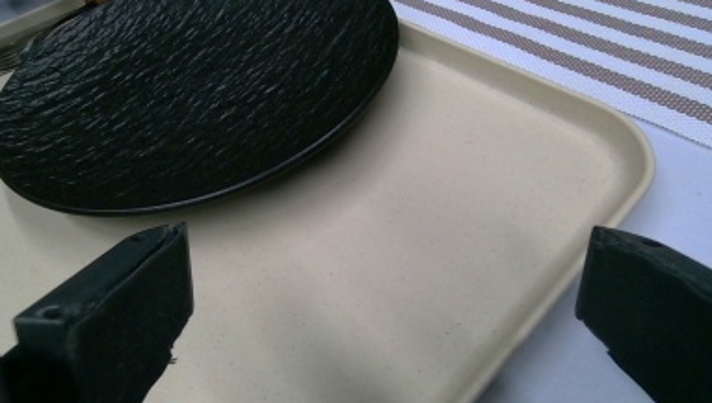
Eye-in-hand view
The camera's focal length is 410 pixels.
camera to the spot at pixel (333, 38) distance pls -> The depth is 21.4 cm.
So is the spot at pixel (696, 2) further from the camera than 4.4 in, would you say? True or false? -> true
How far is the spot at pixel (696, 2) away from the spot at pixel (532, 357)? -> About 23.0 cm, straight-line.
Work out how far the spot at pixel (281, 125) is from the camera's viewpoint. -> Roughly 17.8 cm from the viewpoint.
